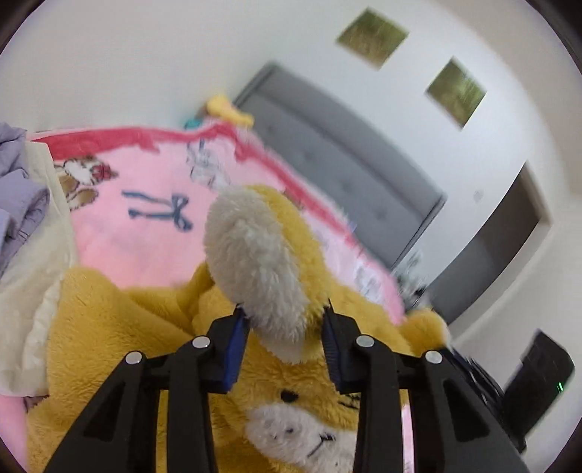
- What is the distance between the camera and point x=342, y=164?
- approximately 135.9cm
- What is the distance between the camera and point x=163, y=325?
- approximately 17.6cm
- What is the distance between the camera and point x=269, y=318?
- approximately 10.2cm
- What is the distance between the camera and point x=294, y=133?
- approximately 135.1cm
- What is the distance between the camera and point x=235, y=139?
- approximately 107.7cm
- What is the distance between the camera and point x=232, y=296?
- approximately 10.7cm
